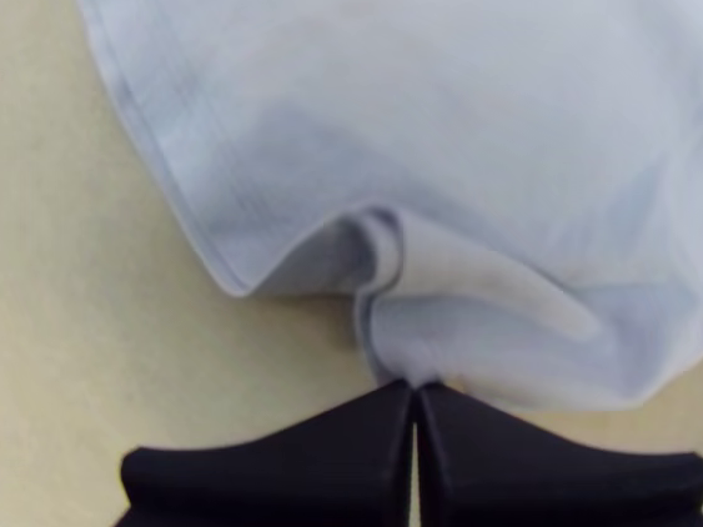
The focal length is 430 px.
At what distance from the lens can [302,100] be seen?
0.385ft

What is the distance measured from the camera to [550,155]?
12.5 cm

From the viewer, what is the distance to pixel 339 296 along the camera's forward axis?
12.8 cm

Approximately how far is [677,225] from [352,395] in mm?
136

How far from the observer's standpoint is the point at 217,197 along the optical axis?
0.120 metres

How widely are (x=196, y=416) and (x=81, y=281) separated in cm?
5.9

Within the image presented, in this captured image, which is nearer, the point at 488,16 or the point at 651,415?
the point at 488,16

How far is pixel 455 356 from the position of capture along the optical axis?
0.126 metres

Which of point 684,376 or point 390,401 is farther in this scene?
point 684,376

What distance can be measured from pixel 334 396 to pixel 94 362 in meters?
0.084

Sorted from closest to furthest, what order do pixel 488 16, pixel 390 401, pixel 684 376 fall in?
pixel 390 401 → pixel 488 16 → pixel 684 376

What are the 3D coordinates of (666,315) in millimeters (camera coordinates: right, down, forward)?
(120, 20, 133)

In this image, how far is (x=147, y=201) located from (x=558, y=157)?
12.9 cm

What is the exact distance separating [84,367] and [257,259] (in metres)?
0.076

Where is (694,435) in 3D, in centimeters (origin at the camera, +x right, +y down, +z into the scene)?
(17.4, 8.9, 15.6)

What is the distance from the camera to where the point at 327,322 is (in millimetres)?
129

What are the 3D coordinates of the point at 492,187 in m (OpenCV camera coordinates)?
(0.043, -0.024, 0.126)

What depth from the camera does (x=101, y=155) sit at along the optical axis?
0.379 feet

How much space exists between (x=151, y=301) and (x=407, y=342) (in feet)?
0.263

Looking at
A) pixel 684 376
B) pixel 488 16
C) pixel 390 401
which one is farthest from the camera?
pixel 684 376

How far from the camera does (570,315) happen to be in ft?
0.428

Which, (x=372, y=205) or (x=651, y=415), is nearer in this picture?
(x=372, y=205)

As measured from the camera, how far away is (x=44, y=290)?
121 millimetres
